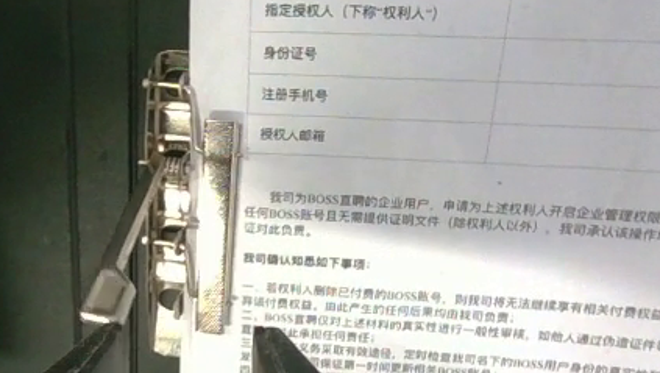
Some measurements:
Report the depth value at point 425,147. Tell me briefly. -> Roughly 20.2 centimetres.
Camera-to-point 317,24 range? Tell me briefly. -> 19.3 centimetres from the camera.
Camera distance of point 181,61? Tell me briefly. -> I'd estimate 19.7 centimetres.
